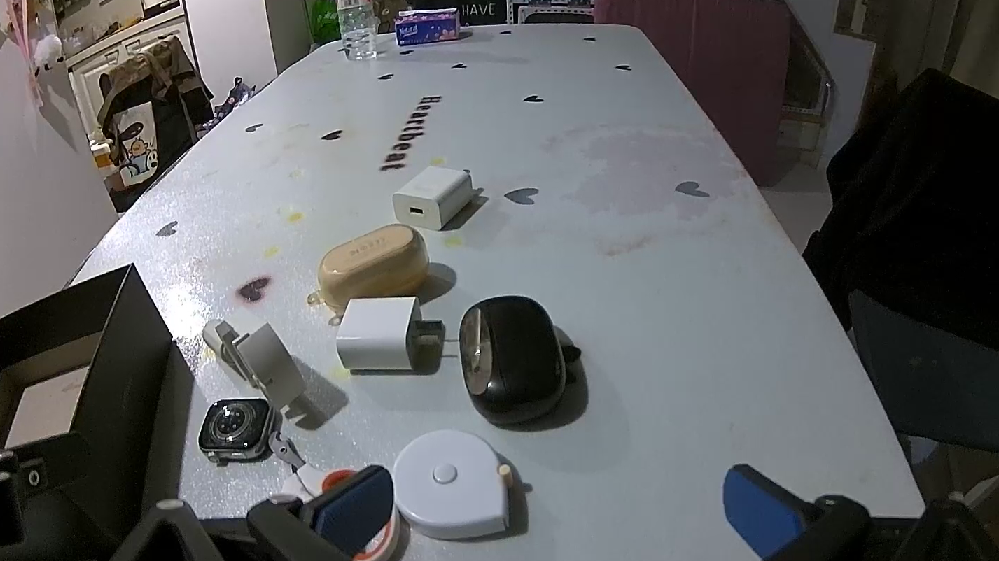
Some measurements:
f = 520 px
Find the depth of the white cube charger at pixel column 380, row 335. In centimeters, please. -> About 26.6cm
Does the photo show a matte beige case? -> Yes
Locate the round white tape measure with one point. -> column 453, row 485
